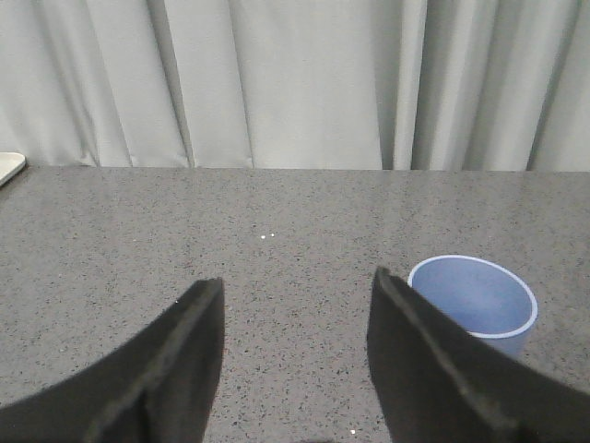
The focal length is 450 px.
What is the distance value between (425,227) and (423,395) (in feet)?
1.584

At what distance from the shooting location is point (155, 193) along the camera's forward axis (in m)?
0.622

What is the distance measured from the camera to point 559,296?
444 millimetres

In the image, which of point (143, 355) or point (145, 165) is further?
point (145, 165)

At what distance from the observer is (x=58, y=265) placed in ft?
1.603

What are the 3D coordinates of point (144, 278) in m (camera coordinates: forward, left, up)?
(0.468, 0.156, -0.080)

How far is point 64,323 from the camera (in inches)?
16.36

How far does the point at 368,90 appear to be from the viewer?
24.64 inches

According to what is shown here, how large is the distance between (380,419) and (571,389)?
294 millimetres

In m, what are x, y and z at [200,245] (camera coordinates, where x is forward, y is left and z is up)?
(0.517, 0.109, -0.051)

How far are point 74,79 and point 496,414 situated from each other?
27.37 inches

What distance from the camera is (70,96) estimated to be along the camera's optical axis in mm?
649

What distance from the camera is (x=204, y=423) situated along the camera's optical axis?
0.099 metres

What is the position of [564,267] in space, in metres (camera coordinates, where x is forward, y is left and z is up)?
(0.483, -0.285, -0.070)

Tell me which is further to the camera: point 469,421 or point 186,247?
point 186,247

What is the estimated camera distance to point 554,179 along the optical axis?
654 mm

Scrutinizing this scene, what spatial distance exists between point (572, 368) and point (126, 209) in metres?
0.509

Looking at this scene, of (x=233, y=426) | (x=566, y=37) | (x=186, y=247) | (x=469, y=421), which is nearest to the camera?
(x=469, y=421)

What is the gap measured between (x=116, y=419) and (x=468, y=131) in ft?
2.285

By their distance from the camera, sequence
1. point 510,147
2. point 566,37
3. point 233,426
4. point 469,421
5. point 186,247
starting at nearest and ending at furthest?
point 469,421 → point 233,426 → point 186,247 → point 566,37 → point 510,147

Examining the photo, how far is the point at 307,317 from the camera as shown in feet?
1.379

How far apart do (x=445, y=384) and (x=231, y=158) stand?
24.48 inches

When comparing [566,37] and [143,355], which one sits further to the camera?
[566,37]
